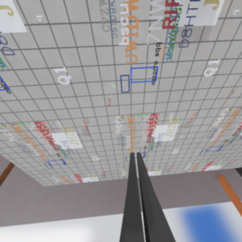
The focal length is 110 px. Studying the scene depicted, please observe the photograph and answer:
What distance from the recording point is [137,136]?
0.748ft

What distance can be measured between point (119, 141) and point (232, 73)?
0.680ft

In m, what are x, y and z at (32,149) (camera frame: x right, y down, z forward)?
(-0.173, 0.057, 0.242)

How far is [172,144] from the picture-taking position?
0.818ft

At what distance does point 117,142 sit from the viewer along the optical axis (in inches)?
9.34

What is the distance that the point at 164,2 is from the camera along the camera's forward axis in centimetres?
10.4

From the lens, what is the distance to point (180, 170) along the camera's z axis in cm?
34.0

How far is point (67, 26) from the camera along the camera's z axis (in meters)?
0.116

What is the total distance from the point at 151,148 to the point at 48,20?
10.00 inches

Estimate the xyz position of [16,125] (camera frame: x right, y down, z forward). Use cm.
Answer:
(-16.7, 0.8, 19.9)

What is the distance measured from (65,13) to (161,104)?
0.499 ft

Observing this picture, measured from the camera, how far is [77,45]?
126 mm

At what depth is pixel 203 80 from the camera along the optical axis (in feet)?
0.504

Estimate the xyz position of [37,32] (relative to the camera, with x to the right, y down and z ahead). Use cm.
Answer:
(-8.1, -8.6, 12.0)

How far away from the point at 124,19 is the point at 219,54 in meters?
0.120

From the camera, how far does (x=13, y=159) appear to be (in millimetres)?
264
